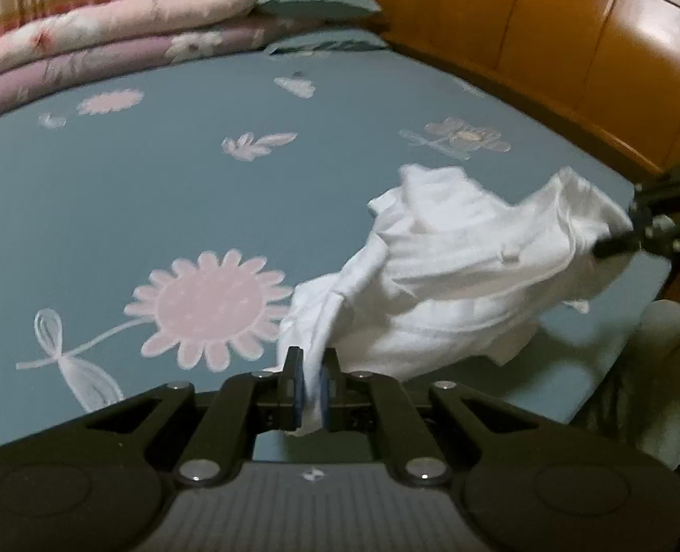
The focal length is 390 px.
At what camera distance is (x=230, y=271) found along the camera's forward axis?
14.06 inches

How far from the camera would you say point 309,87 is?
29.95 inches

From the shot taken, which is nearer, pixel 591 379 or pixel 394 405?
pixel 394 405

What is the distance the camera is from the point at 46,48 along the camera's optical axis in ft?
2.097

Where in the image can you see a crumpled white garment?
[446, 278]

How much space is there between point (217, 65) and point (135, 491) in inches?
40.43

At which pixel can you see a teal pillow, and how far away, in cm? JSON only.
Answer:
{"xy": [317, 4], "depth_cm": 96.2}

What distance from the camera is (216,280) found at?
1.136 feet

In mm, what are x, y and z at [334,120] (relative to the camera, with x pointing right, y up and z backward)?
(-7, 270, -635)

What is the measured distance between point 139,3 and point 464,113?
2.922ft

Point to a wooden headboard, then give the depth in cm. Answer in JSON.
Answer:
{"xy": [549, 21], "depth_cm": 70.3}

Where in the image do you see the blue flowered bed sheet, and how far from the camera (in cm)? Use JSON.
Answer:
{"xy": [110, 201], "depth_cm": 41.1}

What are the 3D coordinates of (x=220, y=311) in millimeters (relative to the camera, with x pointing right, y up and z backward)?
(-103, -32, -323)

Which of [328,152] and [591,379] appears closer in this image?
[591,379]

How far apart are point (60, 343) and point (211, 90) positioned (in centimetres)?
62.8

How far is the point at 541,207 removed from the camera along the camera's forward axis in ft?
0.717

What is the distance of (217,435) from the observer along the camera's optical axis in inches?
2.70

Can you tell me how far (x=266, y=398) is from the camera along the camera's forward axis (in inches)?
3.90

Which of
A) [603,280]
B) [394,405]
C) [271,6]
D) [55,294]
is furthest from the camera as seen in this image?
[271,6]

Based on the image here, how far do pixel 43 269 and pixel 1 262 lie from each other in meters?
0.073

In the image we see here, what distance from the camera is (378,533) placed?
47 mm
